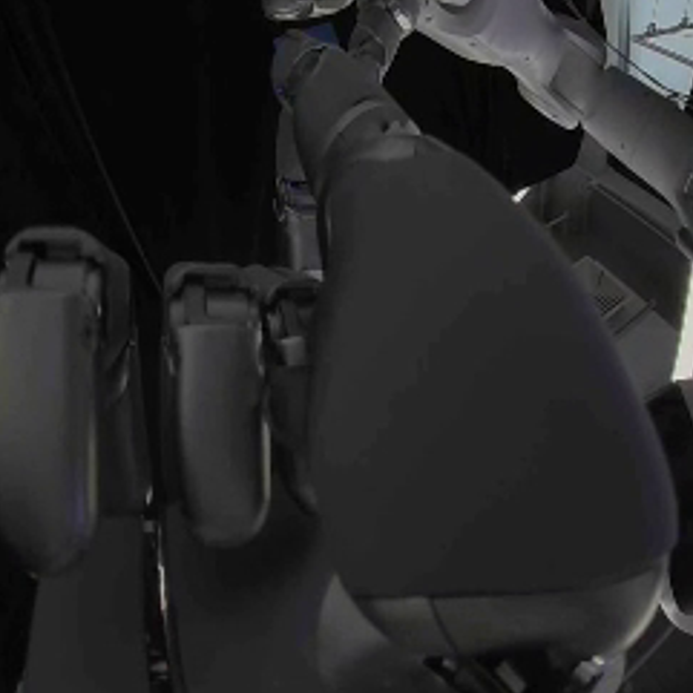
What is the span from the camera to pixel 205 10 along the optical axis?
1.951 ft

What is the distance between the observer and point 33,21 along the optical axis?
39.9 centimetres

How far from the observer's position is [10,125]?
1.445 ft

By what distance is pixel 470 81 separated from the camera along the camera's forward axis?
1.128m

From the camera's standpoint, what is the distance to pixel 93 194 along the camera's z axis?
0.592 metres

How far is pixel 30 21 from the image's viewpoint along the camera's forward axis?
0.395m

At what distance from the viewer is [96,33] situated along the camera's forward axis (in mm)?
482

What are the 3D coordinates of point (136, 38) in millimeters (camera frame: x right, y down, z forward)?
(-389, -420, 536)

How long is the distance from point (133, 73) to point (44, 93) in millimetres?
167

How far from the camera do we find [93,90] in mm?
521

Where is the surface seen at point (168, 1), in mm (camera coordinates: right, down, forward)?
(-341, -490, 542)

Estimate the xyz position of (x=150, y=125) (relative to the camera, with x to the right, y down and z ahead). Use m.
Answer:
(-0.379, -0.319, 0.625)

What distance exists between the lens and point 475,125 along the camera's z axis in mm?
1215
